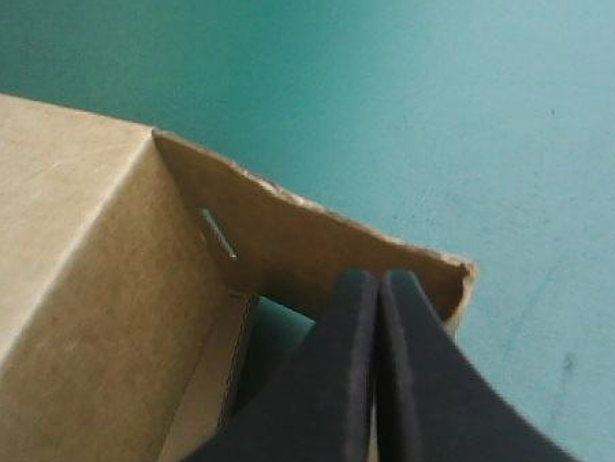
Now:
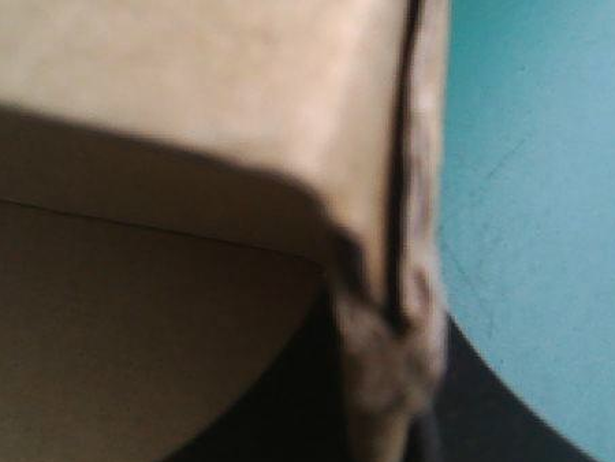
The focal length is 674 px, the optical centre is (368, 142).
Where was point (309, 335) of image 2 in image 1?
on the gripper
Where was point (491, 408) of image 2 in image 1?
on the gripper
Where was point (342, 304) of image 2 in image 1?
on the gripper
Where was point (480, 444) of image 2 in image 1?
on the gripper
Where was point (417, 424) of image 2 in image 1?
on the gripper
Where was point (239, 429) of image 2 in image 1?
on the gripper
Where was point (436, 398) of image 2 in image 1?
on the gripper
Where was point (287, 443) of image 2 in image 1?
on the gripper
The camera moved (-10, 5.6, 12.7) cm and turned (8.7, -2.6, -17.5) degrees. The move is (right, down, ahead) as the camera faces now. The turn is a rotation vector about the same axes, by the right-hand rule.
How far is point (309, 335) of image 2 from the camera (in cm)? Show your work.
Match in image 1: it moves with the camera, so can't triangulate
Estimated depth ≈ 9.4 cm
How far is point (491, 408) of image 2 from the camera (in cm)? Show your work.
Match in image 1: it moves with the camera, so can't triangulate
Estimated depth ≈ 7.8 cm
